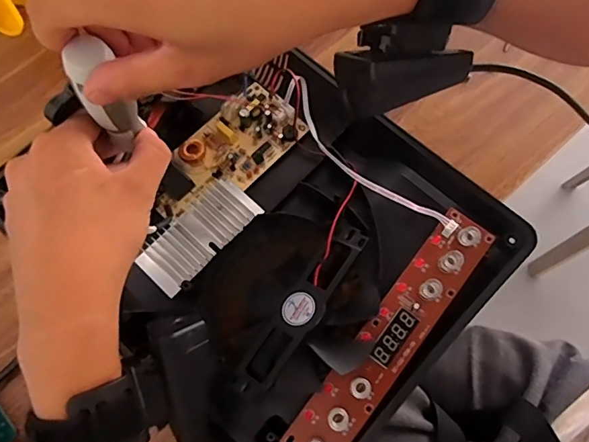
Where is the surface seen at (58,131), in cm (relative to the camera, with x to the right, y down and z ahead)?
(-12.3, -4.6, 25.1)

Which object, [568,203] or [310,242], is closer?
[310,242]

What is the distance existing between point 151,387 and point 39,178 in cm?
12.1

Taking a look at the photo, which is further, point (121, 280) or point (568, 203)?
point (568, 203)

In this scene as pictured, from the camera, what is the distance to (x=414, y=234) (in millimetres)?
368

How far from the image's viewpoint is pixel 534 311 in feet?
3.77

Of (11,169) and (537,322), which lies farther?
(537,322)

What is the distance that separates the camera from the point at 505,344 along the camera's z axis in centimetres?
50.6

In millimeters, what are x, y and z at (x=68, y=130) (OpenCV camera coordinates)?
(-119, -47, 255)

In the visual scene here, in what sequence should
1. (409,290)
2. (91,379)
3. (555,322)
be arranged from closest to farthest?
1. (91,379)
2. (409,290)
3. (555,322)

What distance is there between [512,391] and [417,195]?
0.798 ft

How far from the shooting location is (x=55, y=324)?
8.42 inches

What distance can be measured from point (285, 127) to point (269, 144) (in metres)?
0.02

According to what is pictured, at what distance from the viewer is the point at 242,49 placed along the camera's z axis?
19.8 centimetres

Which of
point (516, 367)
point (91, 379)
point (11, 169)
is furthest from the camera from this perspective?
point (516, 367)

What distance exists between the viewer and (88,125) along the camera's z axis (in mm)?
270

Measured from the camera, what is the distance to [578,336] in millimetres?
1106

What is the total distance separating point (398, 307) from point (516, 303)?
0.97 meters

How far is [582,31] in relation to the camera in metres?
0.25

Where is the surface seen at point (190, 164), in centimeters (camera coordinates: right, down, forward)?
(-9.0, -4.9, 41.3)

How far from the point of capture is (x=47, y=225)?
0.749 ft

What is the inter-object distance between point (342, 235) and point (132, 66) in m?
0.20

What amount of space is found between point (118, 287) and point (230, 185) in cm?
18.8
